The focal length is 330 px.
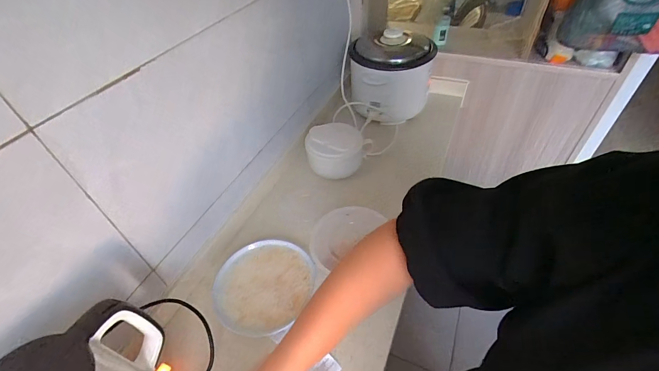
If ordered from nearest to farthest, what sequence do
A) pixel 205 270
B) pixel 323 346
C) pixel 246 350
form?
1. pixel 323 346
2. pixel 246 350
3. pixel 205 270

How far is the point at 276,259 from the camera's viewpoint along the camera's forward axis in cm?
67.1

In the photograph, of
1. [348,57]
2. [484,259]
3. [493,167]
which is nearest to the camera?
[484,259]

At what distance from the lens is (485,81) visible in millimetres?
1067

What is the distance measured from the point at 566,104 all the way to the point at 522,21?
0.287m

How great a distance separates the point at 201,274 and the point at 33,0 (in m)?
0.493

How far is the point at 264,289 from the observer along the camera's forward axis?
63.1 centimetres

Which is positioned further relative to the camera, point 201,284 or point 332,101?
point 332,101

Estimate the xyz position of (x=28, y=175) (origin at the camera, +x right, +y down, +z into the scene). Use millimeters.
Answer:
(-340, -11, 369)

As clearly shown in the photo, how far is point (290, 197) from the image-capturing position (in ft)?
2.769

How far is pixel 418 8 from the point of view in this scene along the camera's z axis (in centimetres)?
137.7

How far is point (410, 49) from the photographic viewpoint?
91.3 cm

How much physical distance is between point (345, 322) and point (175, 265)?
16.66 inches

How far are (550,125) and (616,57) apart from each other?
0.792ft

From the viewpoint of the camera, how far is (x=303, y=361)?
0.324 meters

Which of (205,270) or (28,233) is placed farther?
(205,270)

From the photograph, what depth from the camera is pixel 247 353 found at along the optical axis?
60.5 centimetres

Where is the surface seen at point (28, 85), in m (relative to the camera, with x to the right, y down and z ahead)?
(-0.328, -0.108, 0.355)

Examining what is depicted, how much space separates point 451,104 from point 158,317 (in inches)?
41.26

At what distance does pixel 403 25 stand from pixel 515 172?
692 millimetres

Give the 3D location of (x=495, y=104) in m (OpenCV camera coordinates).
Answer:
(0.555, -0.272, 1.095)

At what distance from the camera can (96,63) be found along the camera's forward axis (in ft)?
1.360

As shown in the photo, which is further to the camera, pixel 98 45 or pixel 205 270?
pixel 205 270
